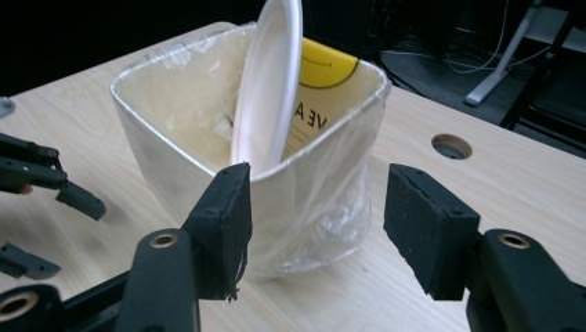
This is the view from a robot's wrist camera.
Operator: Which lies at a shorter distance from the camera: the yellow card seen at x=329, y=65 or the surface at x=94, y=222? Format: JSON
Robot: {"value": "yellow card seen at x=329, y=65"}
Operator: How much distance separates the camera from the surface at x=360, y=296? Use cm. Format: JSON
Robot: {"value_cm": 25.1}
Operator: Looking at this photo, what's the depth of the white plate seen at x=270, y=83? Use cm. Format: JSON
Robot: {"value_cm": 27.5}
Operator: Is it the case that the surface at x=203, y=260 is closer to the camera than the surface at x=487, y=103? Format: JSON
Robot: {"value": true}
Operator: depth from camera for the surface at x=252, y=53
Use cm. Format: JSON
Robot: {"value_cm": 28.4}
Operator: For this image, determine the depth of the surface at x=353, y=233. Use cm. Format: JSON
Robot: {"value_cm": 24.5}
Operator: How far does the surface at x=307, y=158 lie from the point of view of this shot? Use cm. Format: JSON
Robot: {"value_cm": 16.7}
